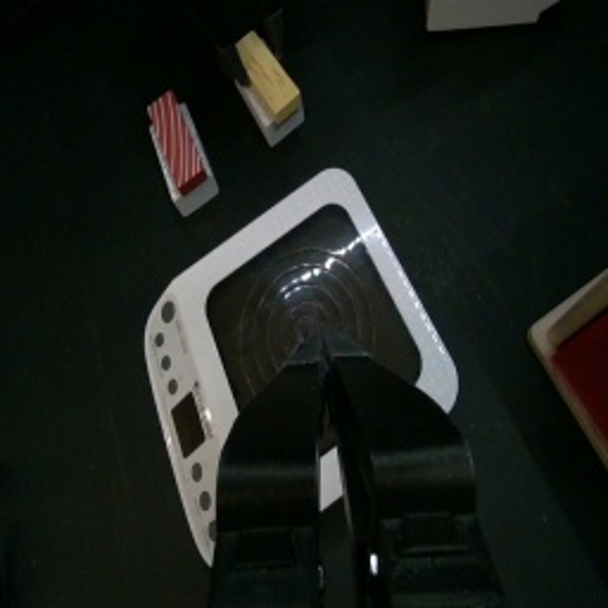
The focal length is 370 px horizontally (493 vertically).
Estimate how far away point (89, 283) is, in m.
0.335
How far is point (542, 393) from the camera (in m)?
0.237
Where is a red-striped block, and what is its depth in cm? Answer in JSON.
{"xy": [184, 162], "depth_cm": 31.5}
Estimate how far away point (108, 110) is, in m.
0.401
